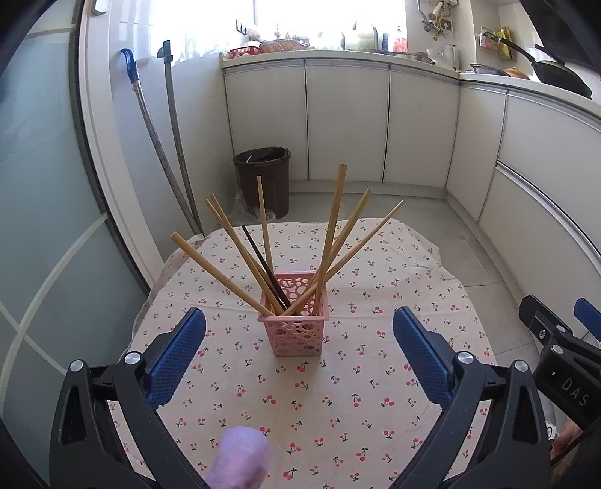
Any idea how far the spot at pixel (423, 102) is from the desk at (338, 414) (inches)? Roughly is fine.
49 inches
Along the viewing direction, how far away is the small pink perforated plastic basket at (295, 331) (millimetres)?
257 millimetres
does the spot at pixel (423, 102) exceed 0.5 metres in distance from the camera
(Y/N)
Y
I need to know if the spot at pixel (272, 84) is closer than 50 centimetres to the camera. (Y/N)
N
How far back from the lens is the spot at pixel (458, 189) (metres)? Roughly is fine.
1.00 metres
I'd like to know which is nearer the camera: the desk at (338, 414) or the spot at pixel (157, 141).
The desk at (338, 414)
